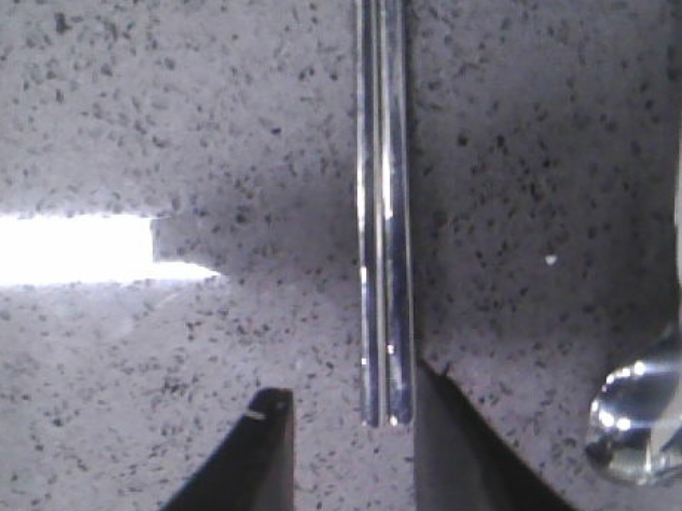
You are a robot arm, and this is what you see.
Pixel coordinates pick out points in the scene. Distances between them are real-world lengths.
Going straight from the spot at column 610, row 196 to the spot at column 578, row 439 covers 6 cm.
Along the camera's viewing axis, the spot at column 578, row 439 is 19 cm out.
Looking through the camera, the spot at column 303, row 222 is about 17 cm away.
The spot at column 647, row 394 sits 18 cm from the camera.
